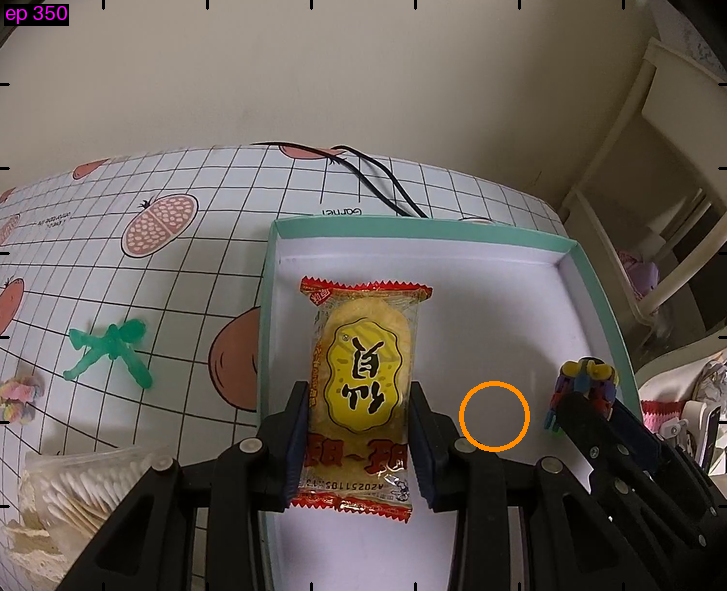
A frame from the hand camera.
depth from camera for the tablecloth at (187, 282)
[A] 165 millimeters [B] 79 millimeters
[A] 165 millimeters
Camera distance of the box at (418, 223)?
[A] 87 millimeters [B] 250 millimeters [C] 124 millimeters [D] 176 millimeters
[D] 176 millimeters
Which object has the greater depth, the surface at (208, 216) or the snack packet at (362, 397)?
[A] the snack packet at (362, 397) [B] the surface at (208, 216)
[B] the surface at (208, 216)
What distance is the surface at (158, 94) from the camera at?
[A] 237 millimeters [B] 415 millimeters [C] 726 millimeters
[A] 237 millimeters
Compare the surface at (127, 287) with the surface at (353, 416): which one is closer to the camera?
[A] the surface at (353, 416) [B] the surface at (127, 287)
[A] the surface at (353, 416)
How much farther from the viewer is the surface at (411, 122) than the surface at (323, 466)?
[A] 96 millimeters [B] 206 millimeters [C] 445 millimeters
[B] 206 millimeters
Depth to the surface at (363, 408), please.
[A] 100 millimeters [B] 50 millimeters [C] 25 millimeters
[A] 100 millimeters
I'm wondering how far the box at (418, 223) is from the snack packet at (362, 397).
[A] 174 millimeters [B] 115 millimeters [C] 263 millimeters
[B] 115 millimeters
